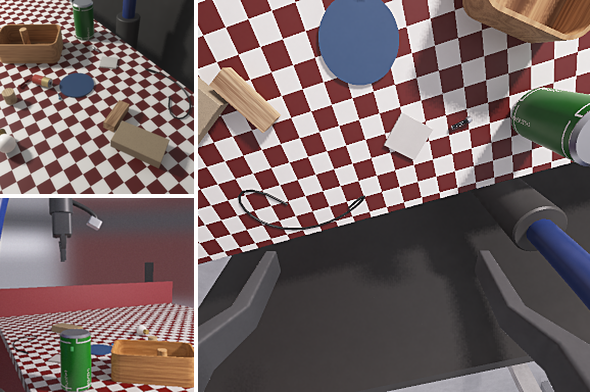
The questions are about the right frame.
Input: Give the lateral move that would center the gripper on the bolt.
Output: right 11.6 cm
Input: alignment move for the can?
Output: right 19.2 cm, up 2.3 cm
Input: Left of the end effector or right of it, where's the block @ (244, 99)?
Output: left
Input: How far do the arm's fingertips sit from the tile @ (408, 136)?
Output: 27.3 cm
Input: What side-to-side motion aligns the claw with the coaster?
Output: left 2.1 cm
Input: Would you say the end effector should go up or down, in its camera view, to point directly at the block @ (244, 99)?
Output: up
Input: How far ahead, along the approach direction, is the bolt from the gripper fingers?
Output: 27.1 cm
